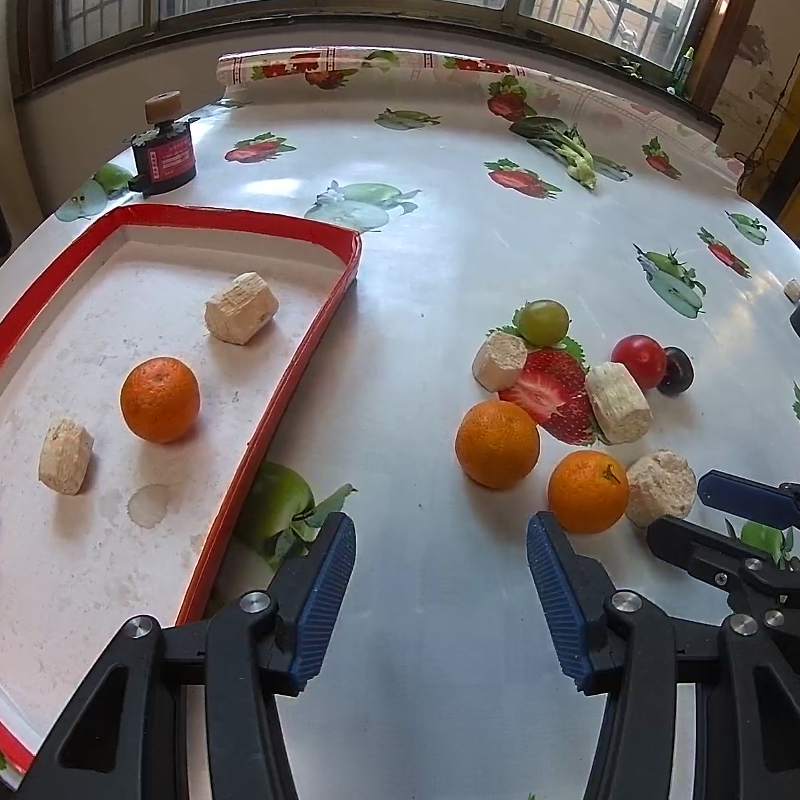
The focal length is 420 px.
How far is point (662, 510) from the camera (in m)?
0.154
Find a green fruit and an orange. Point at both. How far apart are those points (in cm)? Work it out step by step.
Green fruit: pixel (541, 323), depth ≈ 21.3 cm
Orange: pixel (496, 444), depth ≈ 15.4 cm
Difference in the image plane ≈ 6.8 cm
Depth difference = 21.3 - 15.4 = 5.9 cm
Distance = √(difference in the image plane² + depth difference²) = √(6.8² + 5.9²) = 9.0 cm
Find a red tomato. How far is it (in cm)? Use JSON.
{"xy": [642, 357], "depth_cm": 20.2}
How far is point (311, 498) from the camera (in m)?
0.158
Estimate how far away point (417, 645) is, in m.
0.133
